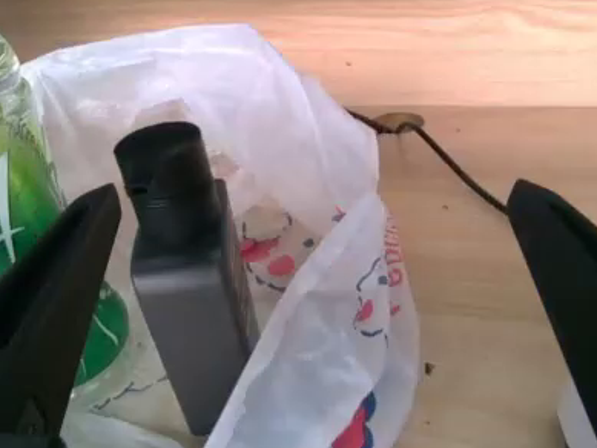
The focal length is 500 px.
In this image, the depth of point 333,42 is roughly 488 mm.
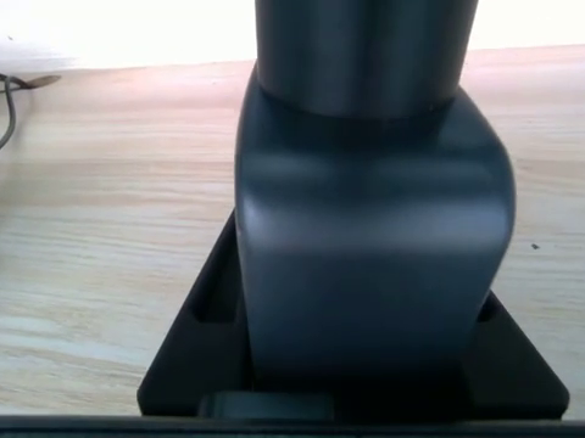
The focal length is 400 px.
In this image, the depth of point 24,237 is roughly 260 mm.
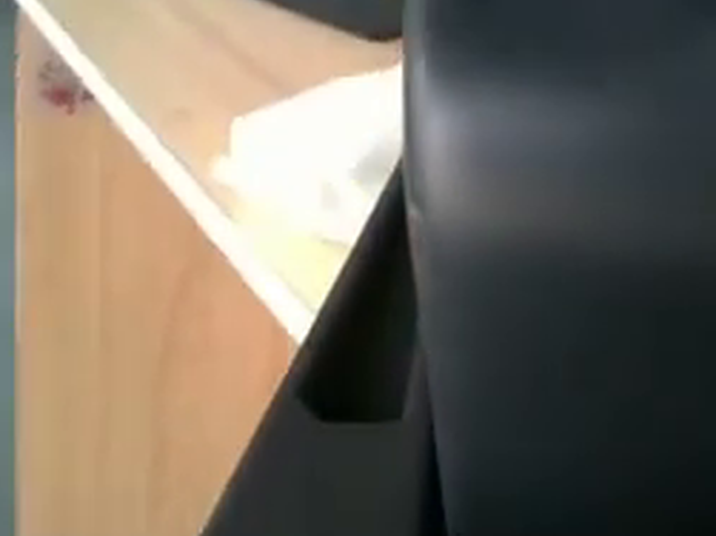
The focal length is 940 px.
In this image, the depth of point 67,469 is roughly 1295 mm.
